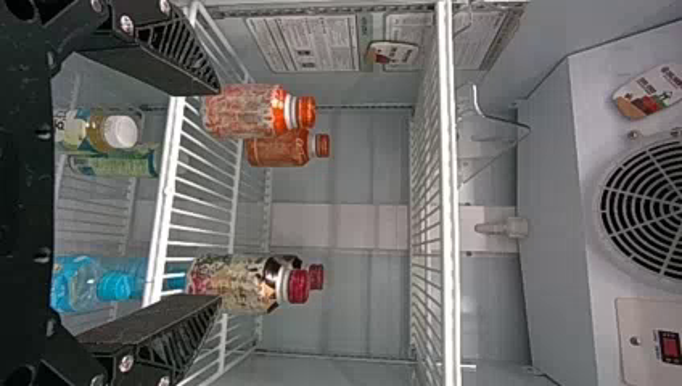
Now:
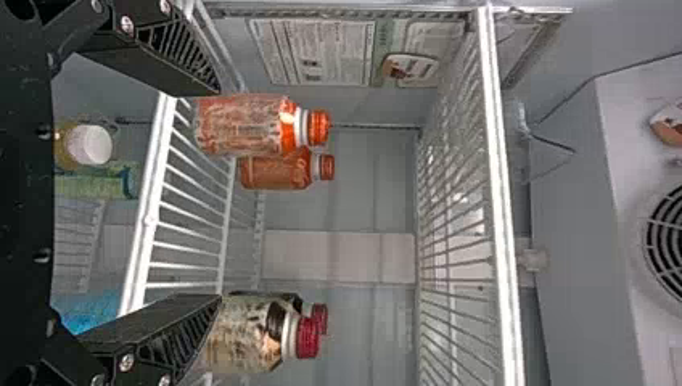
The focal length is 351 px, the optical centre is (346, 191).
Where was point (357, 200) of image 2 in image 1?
[356, 175]
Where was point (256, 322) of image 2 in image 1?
[255, 272]
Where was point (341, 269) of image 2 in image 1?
[341, 237]
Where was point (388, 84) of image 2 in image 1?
[376, 68]
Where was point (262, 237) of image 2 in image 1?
[271, 209]
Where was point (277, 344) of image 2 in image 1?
[272, 290]
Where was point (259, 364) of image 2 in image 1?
[258, 305]
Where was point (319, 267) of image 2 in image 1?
[321, 236]
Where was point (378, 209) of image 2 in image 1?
[375, 183]
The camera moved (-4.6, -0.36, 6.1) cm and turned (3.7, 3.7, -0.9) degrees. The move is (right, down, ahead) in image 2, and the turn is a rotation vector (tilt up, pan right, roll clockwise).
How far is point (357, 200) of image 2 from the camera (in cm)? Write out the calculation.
Same point in image 1: (356, 175)
Lens distortion: small
Corrected for the turn = (356, 175) rotated by (-3.7, -3.7, 0.9) degrees = (333, 198)
Disparity in x = 333 − 357 = -24 px
Pixels from centre = 333 − 346 = -13 px
Depth = (focal length × move right − pixels from centre × move ahead) / disparity = (351 × (-4.6) − (-13) × 6.1) / (-24) = (-1614.6 − (-79.3)) / (-24) = -1535.3 / (-24) = 64.0 cm
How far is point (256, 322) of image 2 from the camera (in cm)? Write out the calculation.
Same point in image 1: (255, 272)
Lens distortion: small
Corrected for the turn = (255, 272) rotated by (-3.7, -3.7, 0.9) degrees = (227, 296)
Disparity in x = 227 − 256 = -29 px
Pixels from centre = 227 − 346 = -119 px
Depth = (focal length × move right − pixels from centre × move ahead) / disparity = (351 × (-4.6) − (-119) × 6.1) / (-29) = (-1614.6 − (-725.9)) / (-29) = -888.7 / (-29) = 30.6 cm
